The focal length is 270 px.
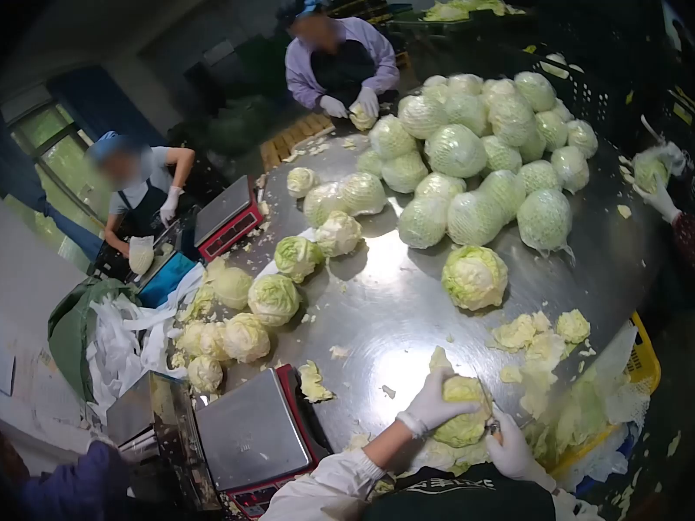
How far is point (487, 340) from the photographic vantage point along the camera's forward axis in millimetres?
482

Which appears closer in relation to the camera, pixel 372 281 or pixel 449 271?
pixel 449 271

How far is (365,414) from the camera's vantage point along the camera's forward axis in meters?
0.511

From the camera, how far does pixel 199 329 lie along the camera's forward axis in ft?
2.487

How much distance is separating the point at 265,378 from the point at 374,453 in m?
0.304

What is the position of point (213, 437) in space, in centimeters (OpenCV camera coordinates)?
(-35.7, 45.2, 51.3)

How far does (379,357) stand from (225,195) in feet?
3.204

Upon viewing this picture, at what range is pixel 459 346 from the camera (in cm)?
50.1

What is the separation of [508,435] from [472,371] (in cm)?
17.3

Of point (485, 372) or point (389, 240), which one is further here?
point (389, 240)

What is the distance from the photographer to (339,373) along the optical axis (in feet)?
1.899

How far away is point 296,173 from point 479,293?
2.430ft

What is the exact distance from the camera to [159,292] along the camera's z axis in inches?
42.37

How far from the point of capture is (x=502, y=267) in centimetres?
44.5

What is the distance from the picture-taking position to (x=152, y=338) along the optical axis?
0.923 m

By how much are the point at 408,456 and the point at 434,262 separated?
0.460 m

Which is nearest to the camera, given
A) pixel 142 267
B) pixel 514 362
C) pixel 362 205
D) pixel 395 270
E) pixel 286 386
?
pixel 514 362

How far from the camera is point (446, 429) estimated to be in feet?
1.135

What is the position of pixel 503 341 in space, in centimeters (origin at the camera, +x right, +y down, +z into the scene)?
(31.6, 16.5, 45.9)

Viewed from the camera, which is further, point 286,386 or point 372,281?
point 372,281

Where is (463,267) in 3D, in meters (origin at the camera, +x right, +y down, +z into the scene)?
(0.213, 0.013, 0.461)

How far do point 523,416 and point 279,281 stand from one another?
2.102 feet

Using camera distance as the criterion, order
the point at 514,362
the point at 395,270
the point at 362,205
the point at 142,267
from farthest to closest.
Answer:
1. the point at 142,267
2. the point at 362,205
3. the point at 395,270
4. the point at 514,362
